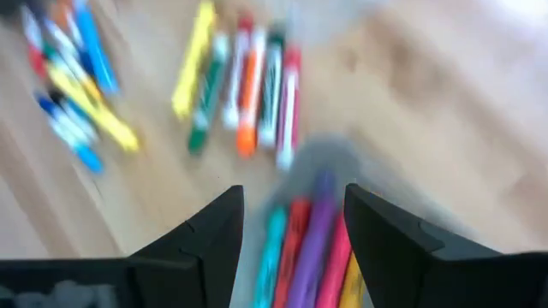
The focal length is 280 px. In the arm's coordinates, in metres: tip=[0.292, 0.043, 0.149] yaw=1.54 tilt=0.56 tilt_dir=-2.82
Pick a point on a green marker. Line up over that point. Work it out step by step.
Green marker: at (211, 79)
Spot straight below the gripper: (318, 197)
Error right in the picture ≈ -0.104 m
Error up in the picture ≈ 0.118 m
Picture right, in the arm's axes = (cos(yaw), sin(yaw)) = (cos(1.54), sin(1.54)) = (0.031, 1.000)
Picture up, in the arm's axes = (-sin(yaw), cos(yaw)) = (-1.000, 0.031)
Move = error right · picture right + error up · picture up = -0.104 · (0.031, 1.000) + 0.118 · (-1.000, 0.031) = (-0.121, -0.100) m
Target = tip + move = (0.292, 0.043) + (-0.121, -0.100) = (0.171, -0.057) m
Length of the move = √((-0.121)² + (-0.100)²) = 0.157 m
Lined up to begin with (within 0.02 m)? 0.157 ≥ 0.02, so no
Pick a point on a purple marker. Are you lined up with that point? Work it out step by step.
Purple marker: at (303, 289)
Spot straight below the gripper: (318, 197)
Error right in the picture ≈ -0.013 m
Error up in the picture ≈ -0.072 m
Picture right, in the arm's axes = (cos(yaw), sin(yaw)) = (cos(1.54), sin(1.54)) = (0.031, 1.000)
Picture up, in the arm's axes = (-sin(yaw), cos(yaw)) = (-1.000, 0.031)
Move = error right · picture right + error up · picture up = -0.013 · (0.031, 1.000) + (-0.072) · (-1.000, 0.031) = (0.072, -0.015) m
Target = tip + move = (0.292, 0.043) + (0.072, -0.015) = (0.364, 0.028) m
Length of the move = √(0.072² + (-0.015)²) = 0.074 m
Lined up (within 0.02 m)? 0.074 ≥ 0.02, so no
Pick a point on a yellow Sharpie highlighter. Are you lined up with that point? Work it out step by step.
Yellow Sharpie highlighter: at (353, 292)
Spot straight below the gripper: (318, 197)
Error right in the picture ≈ 0.027 m
Error up in the picture ≈ -0.077 m
Picture right, in the arm's axes = (cos(yaw), sin(yaw)) = (cos(1.54), sin(1.54)) = (0.031, 1.000)
Picture up, in the arm's axes = (-sin(yaw), cos(yaw)) = (-1.000, 0.031)
Move = error right · picture right + error up · picture up = 0.027 · (0.031, 1.000) + (-0.077) · (-1.000, 0.031) = (0.078, 0.025) m
Target = tip + move = (0.292, 0.043) + (0.078, 0.025) = (0.370, 0.068) m
Length of the move = √(0.078² + 0.025²) = 0.082 m
Lined up (within 0.02 m)? 0.082 ≥ 0.02, so no
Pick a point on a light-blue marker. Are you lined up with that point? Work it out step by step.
Light-blue marker: at (265, 287)
Spot straight below the gripper: (318, 197)
Error right in the picture ≈ -0.046 m
Error up in the picture ≈ -0.075 m
Picture right, in the arm's axes = (cos(yaw), sin(yaw)) = (cos(1.54), sin(1.54)) = (0.031, 1.000)
Picture up, in the arm's axes = (-sin(yaw), cos(yaw)) = (-1.000, 0.031)
Move = error right · picture right + error up · picture up = -0.046 · (0.031, 1.000) + (-0.075) · (-1.000, 0.031) = (0.074, -0.048) m
Target = tip + move = (0.292, 0.043) + (0.074, -0.048) = (0.366, -0.005) m
Length of the move = √(0.074² + (-0.048)²) = 0.088 m
Lined up (within 0.02 m)? 0.088 ≥ 0.02, so no
